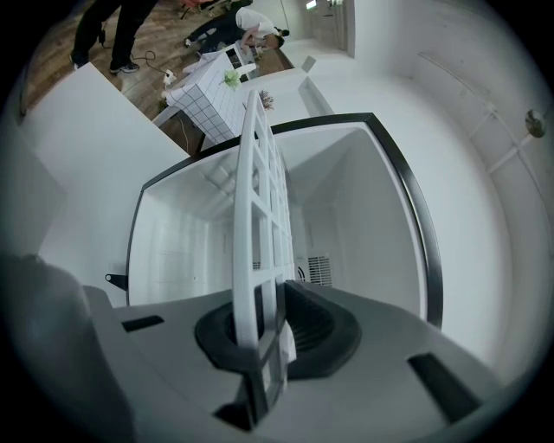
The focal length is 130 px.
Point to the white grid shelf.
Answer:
[257, 199]

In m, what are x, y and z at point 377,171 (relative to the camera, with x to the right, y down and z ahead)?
(0.107, -0.050, 0.117)

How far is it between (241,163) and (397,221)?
14.0 cm

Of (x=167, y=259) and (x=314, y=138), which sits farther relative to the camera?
(x=167, y=259)

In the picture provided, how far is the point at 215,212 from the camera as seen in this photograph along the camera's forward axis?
322 mm

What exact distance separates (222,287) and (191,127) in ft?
6.444

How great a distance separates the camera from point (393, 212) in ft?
0.340

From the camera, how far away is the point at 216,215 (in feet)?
1.102

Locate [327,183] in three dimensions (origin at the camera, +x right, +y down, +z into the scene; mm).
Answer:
(91, -63, 230)

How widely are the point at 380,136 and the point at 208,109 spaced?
2.866 ft

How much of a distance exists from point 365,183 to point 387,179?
40 millimetres

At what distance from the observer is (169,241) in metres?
0.268

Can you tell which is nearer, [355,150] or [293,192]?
[355,150]

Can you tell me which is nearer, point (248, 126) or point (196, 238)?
point (248, 126)

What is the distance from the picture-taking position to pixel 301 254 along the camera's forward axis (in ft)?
0.957

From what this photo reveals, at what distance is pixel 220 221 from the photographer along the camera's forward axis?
36.7cm

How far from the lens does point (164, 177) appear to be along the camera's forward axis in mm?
189

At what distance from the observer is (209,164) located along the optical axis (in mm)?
173
